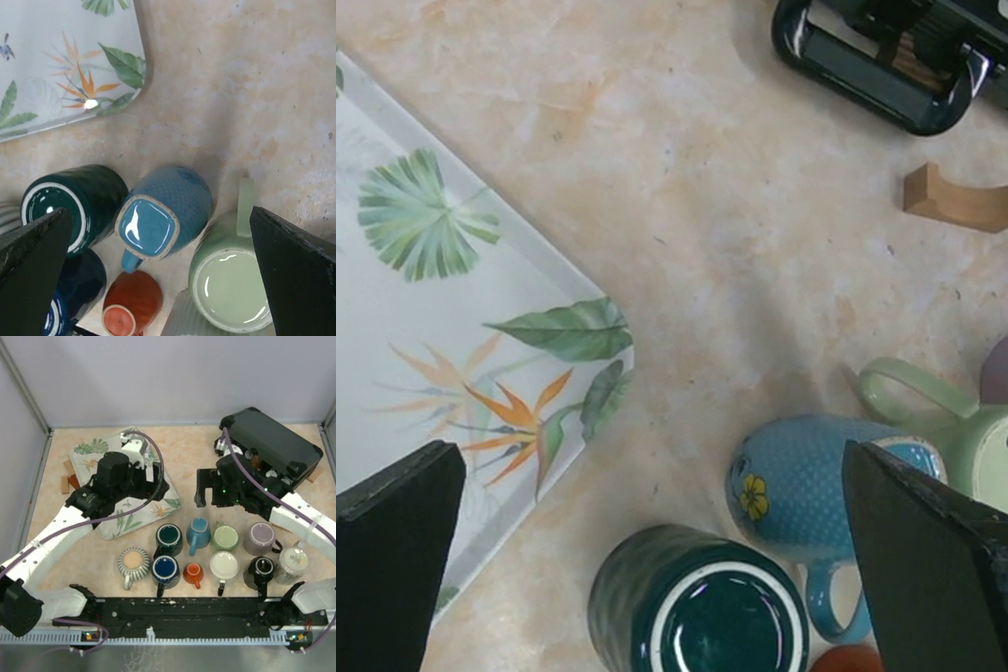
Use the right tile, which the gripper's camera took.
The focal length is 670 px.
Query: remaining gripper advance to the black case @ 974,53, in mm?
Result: 340 mm
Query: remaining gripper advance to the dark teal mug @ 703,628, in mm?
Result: 19 mm
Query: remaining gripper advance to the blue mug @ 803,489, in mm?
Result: 83 mm
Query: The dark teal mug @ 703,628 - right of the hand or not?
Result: yep
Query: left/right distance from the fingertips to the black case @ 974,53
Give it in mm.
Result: right by 203 mm
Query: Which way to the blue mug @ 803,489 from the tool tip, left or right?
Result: right
